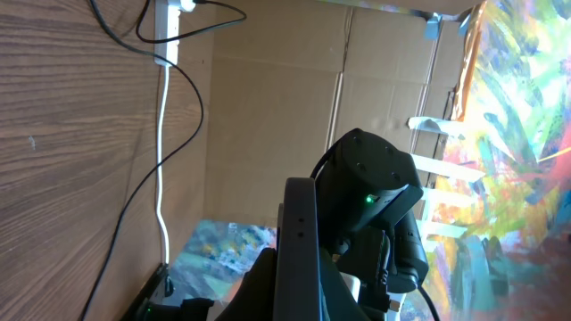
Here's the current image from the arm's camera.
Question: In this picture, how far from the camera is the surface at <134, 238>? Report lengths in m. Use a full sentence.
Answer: The camera is separated from the surface at <134, 238> by 0.530 meters.

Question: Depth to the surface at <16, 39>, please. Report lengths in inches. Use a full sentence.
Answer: The estimated depth of the surface at <16, 39> from the camera is 10.0 inches.

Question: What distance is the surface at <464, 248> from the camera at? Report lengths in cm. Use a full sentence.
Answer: The surface at <464, 248> is at a depth of 118.1 centimeters.

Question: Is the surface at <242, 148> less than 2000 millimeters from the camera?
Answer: yes

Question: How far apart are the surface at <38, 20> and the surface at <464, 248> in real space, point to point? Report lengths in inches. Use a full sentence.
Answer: From the surface at <38, 20> to the surface at <464, 248> it is 55.7 inches.

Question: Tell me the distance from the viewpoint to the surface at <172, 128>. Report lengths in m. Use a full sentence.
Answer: The surface at <172, 128> has a depth from the camera of 0.657 meters.

